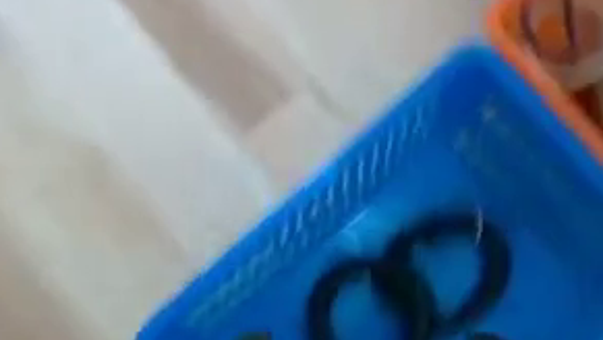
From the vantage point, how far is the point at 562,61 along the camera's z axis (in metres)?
0.25

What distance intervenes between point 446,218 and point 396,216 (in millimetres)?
20

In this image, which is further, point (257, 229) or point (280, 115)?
point (280, 115)

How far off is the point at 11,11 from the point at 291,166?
133 mm

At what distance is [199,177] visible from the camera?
27.4cm

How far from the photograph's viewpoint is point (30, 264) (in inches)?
10.36

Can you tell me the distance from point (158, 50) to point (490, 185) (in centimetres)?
14.6

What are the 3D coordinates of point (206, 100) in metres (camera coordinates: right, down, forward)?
(-0.039, -0.028, 0.281)

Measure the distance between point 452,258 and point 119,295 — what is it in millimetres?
133

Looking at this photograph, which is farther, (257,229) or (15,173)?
(15,173)

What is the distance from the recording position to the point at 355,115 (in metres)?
0.28

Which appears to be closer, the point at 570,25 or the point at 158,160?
the point at 570,25

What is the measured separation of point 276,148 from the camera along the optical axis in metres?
0.28

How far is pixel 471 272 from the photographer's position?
26.6 centimetres

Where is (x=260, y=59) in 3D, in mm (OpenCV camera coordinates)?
(-17, -45, 286)

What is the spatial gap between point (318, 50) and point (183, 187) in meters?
0.08

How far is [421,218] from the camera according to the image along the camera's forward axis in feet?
0.89

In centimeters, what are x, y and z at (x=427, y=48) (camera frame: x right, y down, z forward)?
(5.3, -5.0, 29.0)

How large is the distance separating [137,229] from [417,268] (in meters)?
0.11

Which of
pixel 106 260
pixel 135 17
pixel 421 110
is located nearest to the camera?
pixel 421 110

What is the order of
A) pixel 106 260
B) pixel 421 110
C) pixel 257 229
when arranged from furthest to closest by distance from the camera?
pixel 106 260 → pixel 421 110 → pixel 257 229

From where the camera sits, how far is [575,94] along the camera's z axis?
9.79 inches

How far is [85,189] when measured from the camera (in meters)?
0.27
